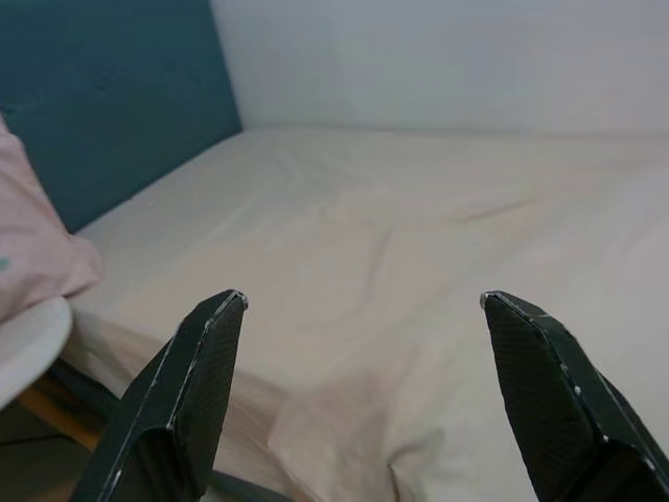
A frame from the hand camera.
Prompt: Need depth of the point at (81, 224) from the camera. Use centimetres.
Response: 97.1

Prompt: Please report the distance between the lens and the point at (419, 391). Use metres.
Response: 0.335

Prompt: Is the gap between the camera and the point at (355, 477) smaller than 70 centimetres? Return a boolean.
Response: true

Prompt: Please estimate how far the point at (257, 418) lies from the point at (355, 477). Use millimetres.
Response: 212

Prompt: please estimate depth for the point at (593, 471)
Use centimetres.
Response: 6.8

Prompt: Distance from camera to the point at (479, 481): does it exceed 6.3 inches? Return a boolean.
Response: true

